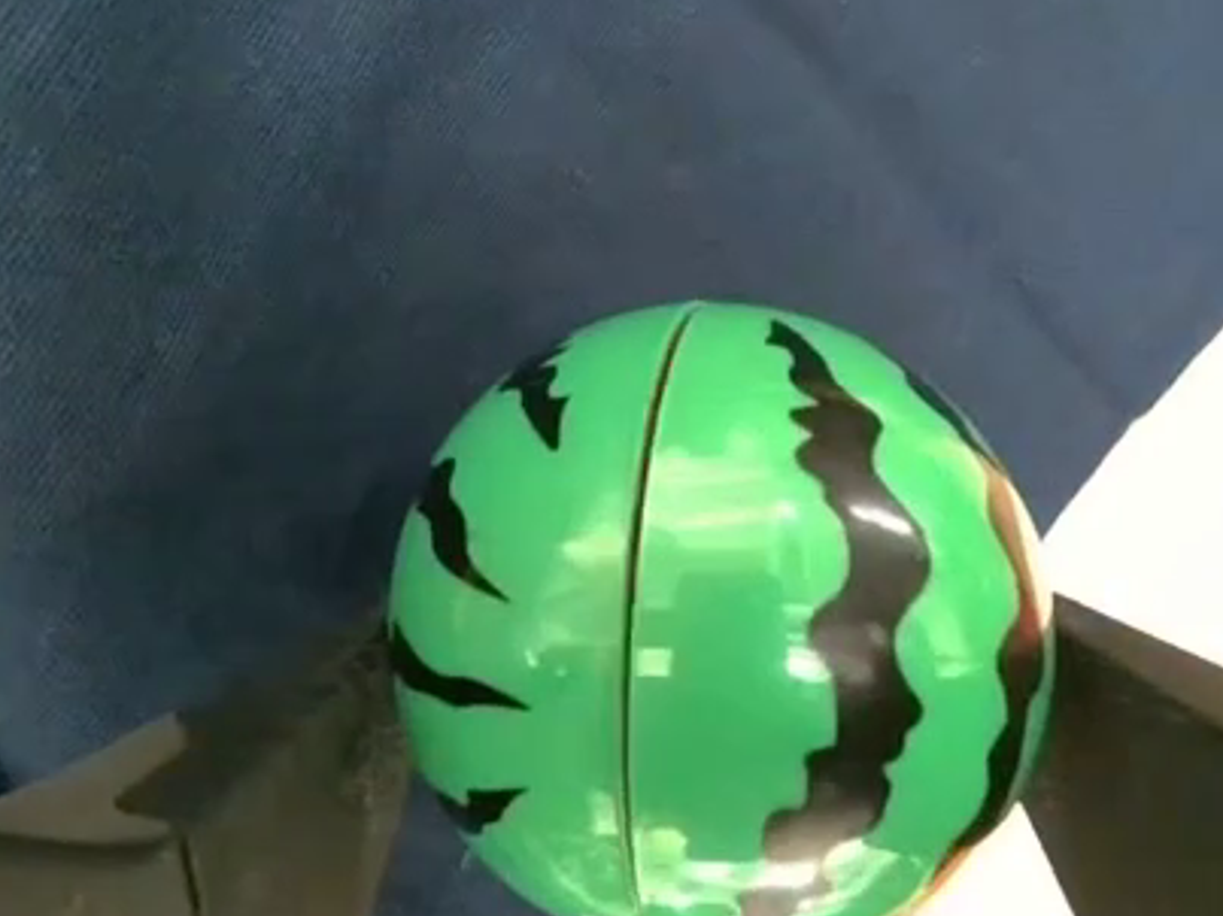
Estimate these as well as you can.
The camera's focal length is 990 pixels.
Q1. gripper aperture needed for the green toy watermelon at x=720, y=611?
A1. 0.054 metres

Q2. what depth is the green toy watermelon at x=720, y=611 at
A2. 0.071 metres

